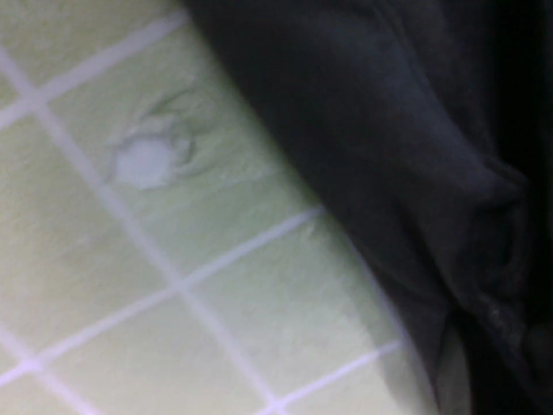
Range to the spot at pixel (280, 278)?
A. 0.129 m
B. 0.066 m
A.
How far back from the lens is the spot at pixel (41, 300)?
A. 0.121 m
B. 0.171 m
A.
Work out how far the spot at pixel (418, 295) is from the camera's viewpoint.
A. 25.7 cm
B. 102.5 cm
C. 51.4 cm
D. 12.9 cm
D.
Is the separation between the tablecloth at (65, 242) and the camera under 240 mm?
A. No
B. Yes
B.
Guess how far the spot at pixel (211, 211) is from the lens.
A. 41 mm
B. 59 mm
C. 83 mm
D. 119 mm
D.
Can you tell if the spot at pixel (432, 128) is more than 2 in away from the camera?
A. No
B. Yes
B.
